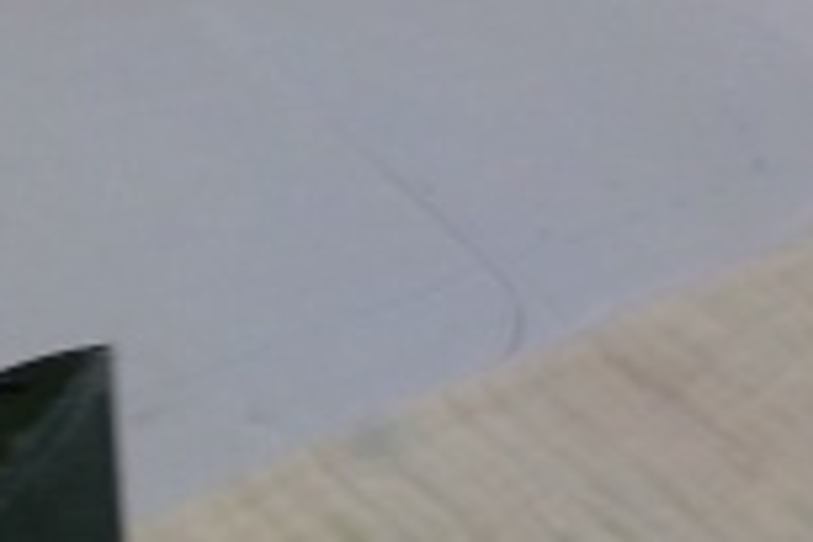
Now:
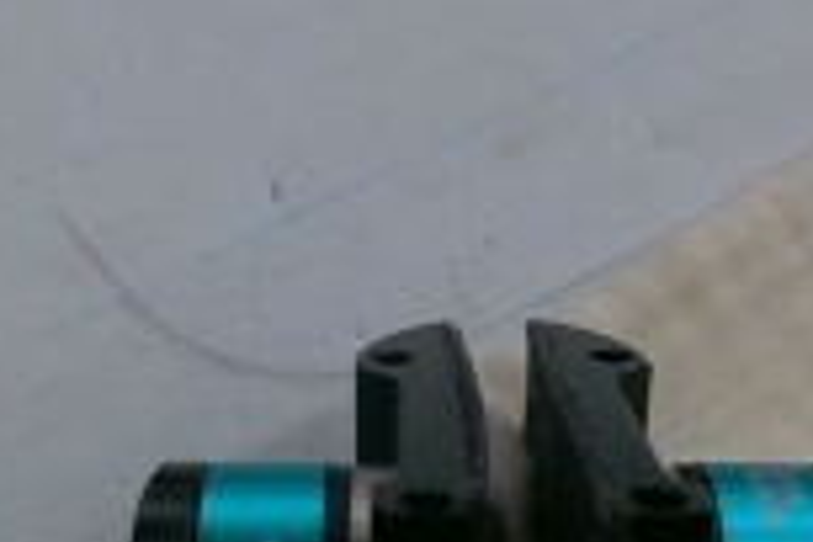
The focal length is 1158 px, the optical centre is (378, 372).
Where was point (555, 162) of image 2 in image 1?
[170, 422]
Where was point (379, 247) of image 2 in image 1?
hidden
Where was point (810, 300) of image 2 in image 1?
[332, 520]
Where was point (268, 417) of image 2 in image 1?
out of view
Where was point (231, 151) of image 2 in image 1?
out of view
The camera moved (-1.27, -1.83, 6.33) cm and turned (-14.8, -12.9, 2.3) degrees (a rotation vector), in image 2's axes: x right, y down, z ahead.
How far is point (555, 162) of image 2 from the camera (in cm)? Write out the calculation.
In image 1: (170, 422)
Lens distortion: small
Without the rotation = (170, 422) rotated by (14.8, 12.9, -2.3) degrees = (429, 122)
Shift in x = 429 - 555 = -126 px
Pixels from centre = 429 - 378 = 51 px
Depth = (focal length × move right - pixels from centre × move ahead) / shift = (1158 × (-1.27) - 51 × 6.33) / (-126) = (-1470.66 - 322.83) / (-126) = -1793.49 / (-126) = 14.2 cm
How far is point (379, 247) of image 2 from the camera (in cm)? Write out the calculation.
In image 1: hidden, so can't triangulate
Estimated depth ≈ 13.3 cm
